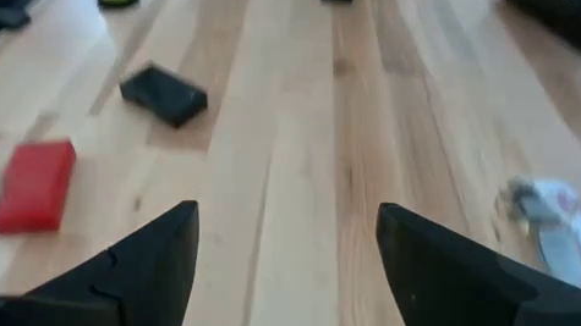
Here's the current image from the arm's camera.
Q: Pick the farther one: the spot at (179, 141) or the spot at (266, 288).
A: The spot at (179, 141)
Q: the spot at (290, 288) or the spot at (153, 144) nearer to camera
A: The spot at (290, 288)
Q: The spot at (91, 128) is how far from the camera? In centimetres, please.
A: 27.7 centimetres
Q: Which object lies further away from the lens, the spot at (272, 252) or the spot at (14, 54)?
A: The spot at (14, 54)
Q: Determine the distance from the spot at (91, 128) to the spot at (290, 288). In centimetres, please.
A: 18.3 centimetres
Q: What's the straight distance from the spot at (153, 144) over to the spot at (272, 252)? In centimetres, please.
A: 11.6 centimetres
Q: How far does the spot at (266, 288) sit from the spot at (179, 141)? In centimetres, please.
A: 12.4 centimetres
